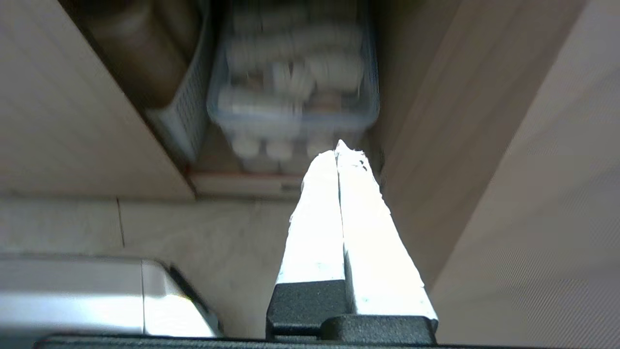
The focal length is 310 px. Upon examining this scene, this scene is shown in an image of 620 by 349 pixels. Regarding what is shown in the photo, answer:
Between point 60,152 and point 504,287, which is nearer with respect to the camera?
point 504,287

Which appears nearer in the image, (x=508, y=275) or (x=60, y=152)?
(x=508, y=275)

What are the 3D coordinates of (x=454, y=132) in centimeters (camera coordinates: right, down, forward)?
(15.7, -4.8, 34.1)

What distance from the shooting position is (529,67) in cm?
22.9

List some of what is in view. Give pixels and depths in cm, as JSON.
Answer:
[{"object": "ribbed basket", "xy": [186, 111], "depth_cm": 63.2}]

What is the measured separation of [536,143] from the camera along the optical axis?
0.744ft

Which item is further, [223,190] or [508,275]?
[223,190]

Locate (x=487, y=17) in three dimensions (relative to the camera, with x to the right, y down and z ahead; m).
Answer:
(0.156, -0.141, 0.274)

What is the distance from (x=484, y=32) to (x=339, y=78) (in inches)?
14.63

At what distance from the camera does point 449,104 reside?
35.0 centimetres

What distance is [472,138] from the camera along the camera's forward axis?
0.308 meters

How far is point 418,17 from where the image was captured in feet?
1.421

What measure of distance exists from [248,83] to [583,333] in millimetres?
563

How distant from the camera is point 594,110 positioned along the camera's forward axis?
0.183m

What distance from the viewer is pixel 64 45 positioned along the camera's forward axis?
0.349 meters

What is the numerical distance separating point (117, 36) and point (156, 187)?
1.039 ft

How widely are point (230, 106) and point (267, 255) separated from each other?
35.8cm

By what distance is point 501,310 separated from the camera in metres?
0.278
